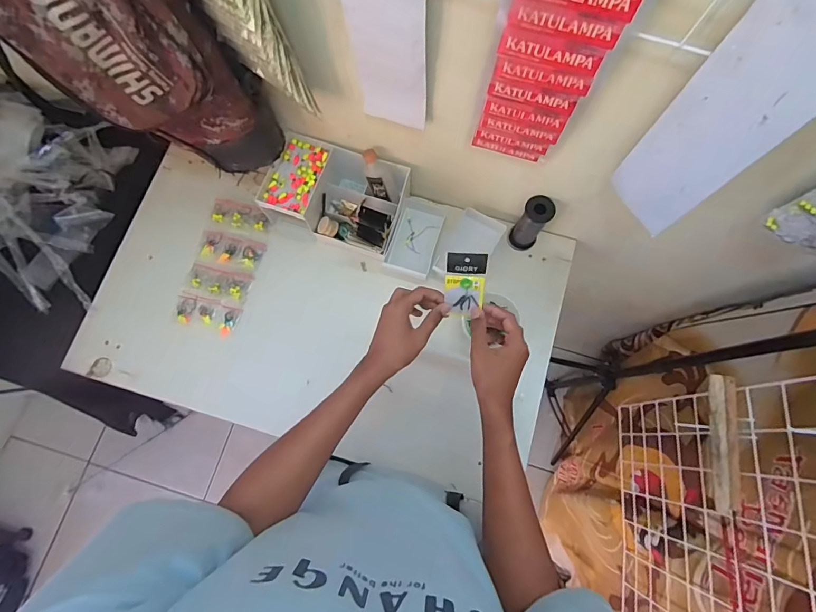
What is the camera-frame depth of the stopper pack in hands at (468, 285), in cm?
54.1
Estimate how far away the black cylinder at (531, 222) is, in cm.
73.8
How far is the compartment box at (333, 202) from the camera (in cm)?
75.5
